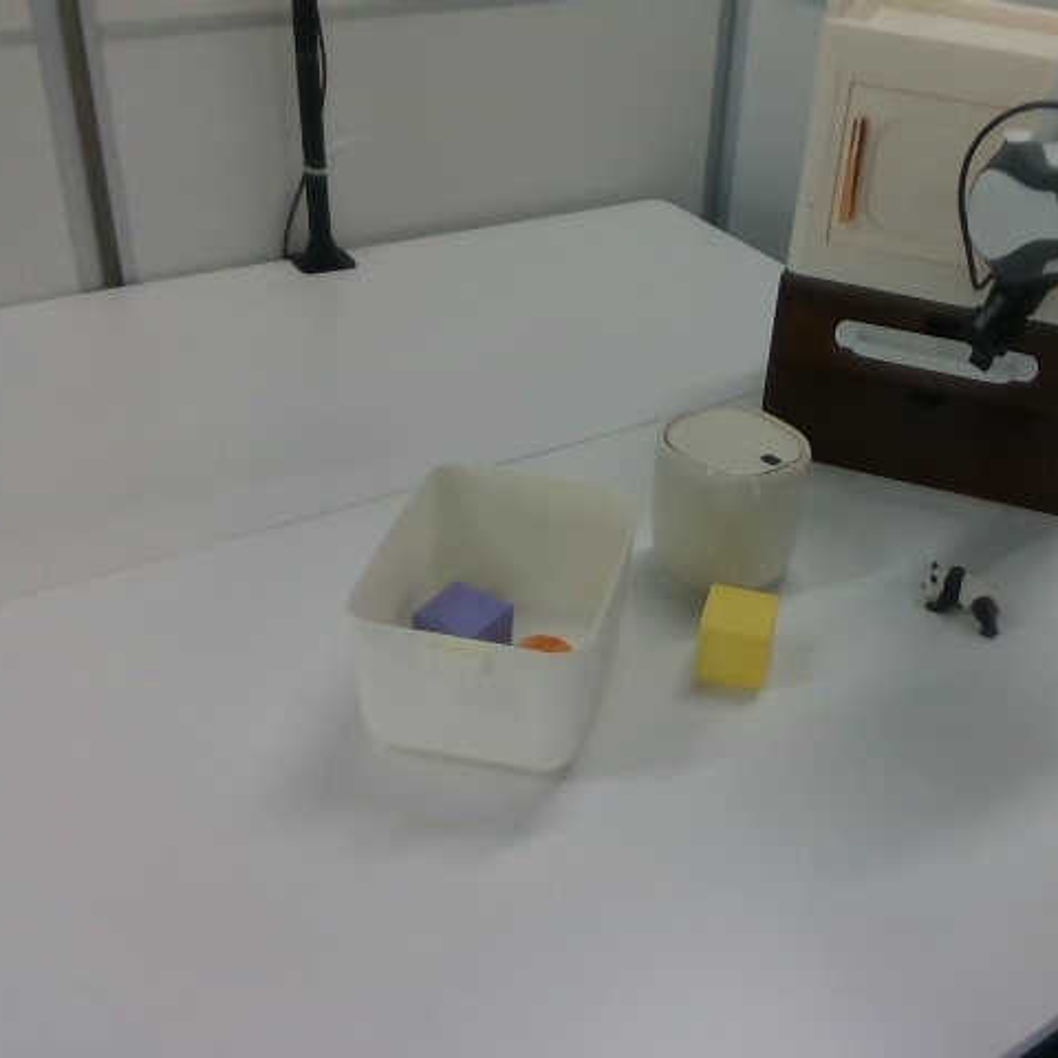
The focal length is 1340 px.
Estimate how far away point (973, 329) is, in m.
1.223
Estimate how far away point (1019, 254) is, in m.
0.986
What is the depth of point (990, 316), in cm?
120.5
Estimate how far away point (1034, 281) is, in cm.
117.6
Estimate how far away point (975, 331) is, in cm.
122.7
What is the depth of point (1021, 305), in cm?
121.9
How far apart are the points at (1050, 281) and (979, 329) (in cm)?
7.5
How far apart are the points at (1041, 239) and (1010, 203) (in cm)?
3.8
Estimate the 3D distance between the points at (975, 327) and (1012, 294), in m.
0.044
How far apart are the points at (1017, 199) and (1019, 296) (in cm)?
24.9
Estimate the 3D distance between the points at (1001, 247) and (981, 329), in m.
0.218
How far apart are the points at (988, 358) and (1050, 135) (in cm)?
26.7
